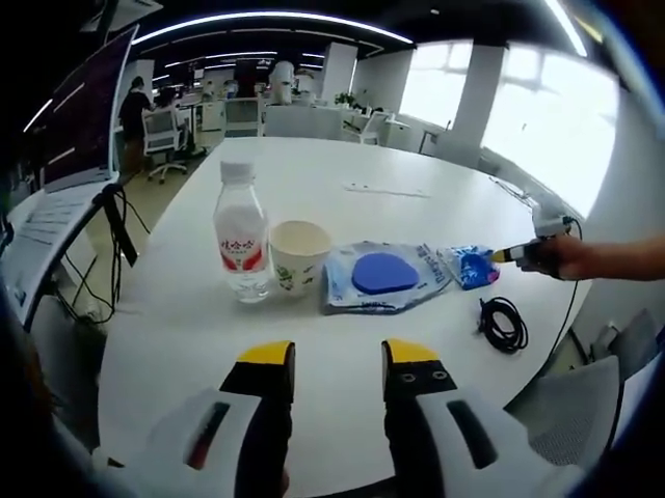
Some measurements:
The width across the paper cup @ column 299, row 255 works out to 60 millimeters.
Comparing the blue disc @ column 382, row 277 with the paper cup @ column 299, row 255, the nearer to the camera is the paper cup.
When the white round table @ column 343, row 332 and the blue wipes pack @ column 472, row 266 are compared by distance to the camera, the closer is the white round table.
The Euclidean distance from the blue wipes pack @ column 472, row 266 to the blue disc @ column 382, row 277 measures 206 millimeters.
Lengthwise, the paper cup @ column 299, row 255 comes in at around 91 millimeters.
